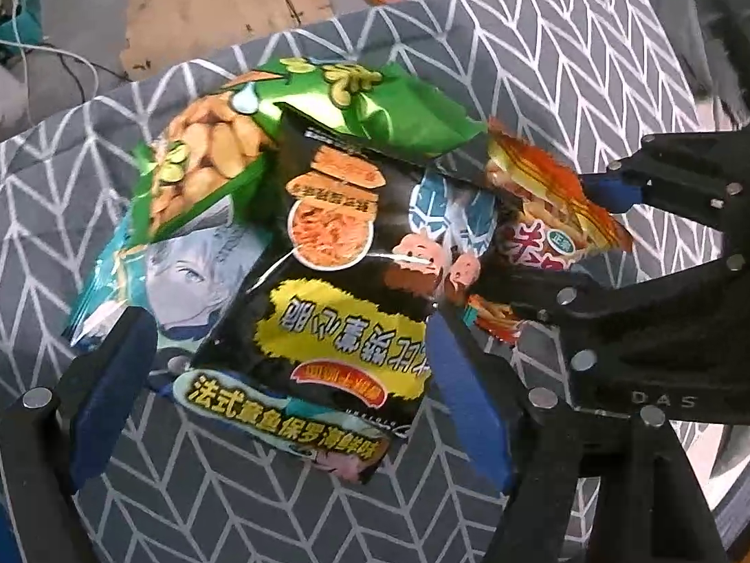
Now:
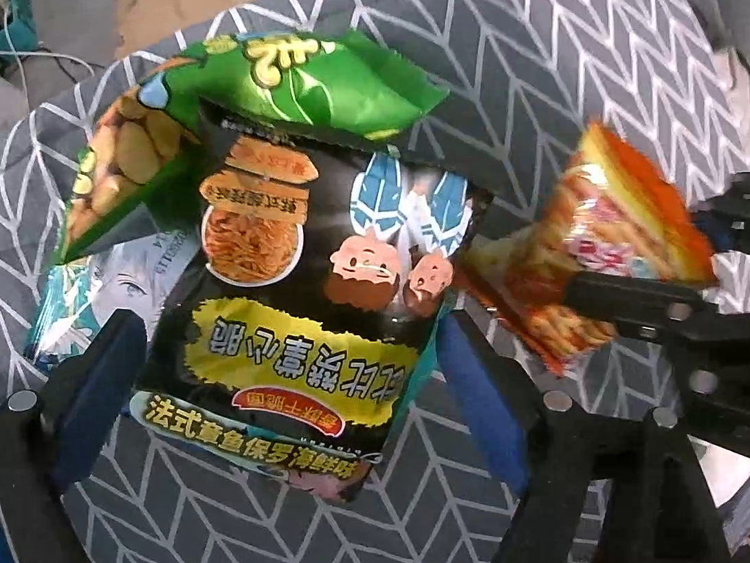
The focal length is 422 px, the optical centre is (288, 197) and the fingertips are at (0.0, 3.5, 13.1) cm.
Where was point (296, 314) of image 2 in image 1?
[358, 296]
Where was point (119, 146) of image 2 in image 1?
[212, 143]
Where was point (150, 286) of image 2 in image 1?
[209, 273]
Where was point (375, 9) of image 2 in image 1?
[410, 46]
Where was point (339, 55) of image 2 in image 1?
[398, 87]
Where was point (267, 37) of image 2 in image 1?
[338, 64]
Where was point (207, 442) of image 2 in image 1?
[245, 422]
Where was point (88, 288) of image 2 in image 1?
[144, 273]
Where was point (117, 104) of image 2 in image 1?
[206, 106]
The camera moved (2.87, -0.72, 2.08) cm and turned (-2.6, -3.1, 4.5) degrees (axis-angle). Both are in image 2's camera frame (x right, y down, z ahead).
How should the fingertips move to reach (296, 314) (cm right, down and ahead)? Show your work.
Same point in image 1: (358, 296)
Lens distortion: small
Corrected for the turn = (358, 296) rotated by (2.6, 3.1, -4.5) degrees = (388, 270)
Parallax in x = 388 - 296 = 92 px
Pixels from centre = 388 - 288 = 100 px
Depth = (focal length * move right - pixels from centre * move ahead) / parallax = (422 * 2.87 - 100 * 2.08) / 92 = (1211.14 - 208) / 92 = 1003.14 / 92 = 10.9 cm
Right of the camera = (x - centre x) * depth / focal length = (296 - 288) * 10.9 / 422 = 0.2 cm
Down from the camera = (y - centre y) * depth / focal length = (314 - 197) * 10.9 / 422 = 3.0 cm
From the fingertips = (right, down, depth) - fingertips = (0.2, 3.0, 10.9) - (0.0, 3.5, 13.1) = (0.2, -0.5, -2.2) cm
Between the fingers? yes
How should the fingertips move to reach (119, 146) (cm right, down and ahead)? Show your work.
Same point in image 1: (212, 143)
Lens distortion: too large to triangulate
Estimated depth: about 11.2 cm
Right of the camera: about -4.8 cm
Down from the camera: about -1.4 cm
From the fingertips = (right, down, depth) - fingertips = (-4.8, -1.4, 11.2) - (0.0, 3.5, 13.1) = (-4.8, -4.9, -1.9) cm
Between the fingers? no
